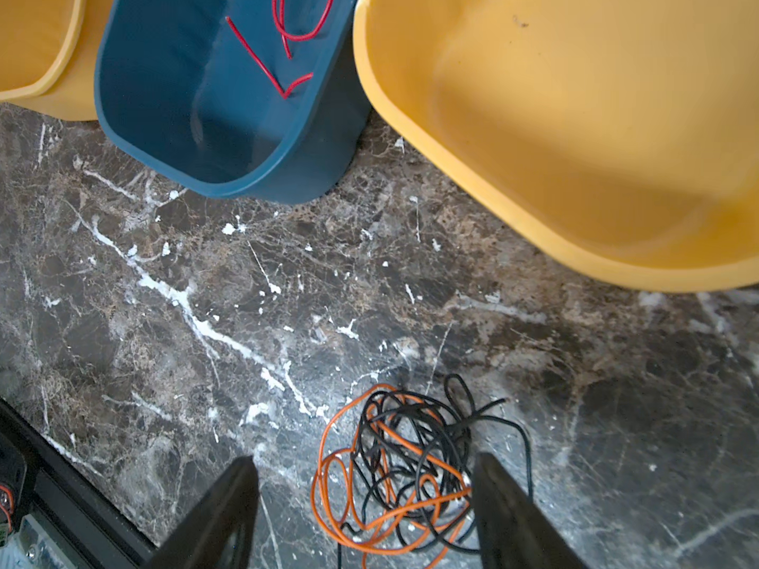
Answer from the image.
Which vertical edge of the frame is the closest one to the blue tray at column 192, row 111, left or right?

left

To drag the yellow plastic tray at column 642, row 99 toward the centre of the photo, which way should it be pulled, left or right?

left

